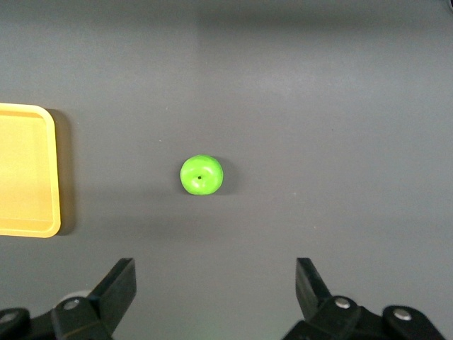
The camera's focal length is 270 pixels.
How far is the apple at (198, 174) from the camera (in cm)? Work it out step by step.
Real size ≈ 8.0 cm
Edge pixels: (180, 174), (224, 174)
Size in the image = 224 - 180 = 44 px
Depth = focal length * real size / size in the image = 270 * 8.0 / 44 = 49.1 cm
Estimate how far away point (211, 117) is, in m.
0.532
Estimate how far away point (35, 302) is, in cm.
62.4
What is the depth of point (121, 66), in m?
0.515
